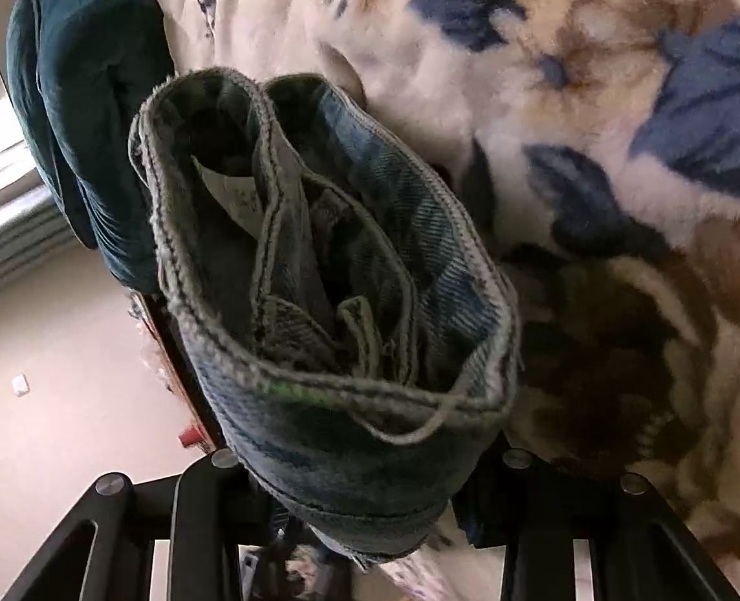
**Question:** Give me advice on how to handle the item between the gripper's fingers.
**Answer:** Keep a firm, even grip around the rolled fabric so it doesn't unroll or slip out.

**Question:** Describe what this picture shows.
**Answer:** A black gripper holds a rolled-up piece of blue fabric with frayed edges beside a cream floral blanket, with a dark teal cloth item at the upper left.

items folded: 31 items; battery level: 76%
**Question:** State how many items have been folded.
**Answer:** 31 items

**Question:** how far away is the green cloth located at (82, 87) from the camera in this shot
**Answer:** 0.37m

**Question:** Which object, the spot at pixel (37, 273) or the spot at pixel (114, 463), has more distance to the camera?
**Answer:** The spot at pixel (37, 273)

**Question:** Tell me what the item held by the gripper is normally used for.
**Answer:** Wearing as clothing

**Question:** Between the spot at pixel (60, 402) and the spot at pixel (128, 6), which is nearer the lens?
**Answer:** The spot at pixel (128, 6)

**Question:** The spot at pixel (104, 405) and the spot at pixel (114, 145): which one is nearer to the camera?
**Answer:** The spot at pixel (114, 145)

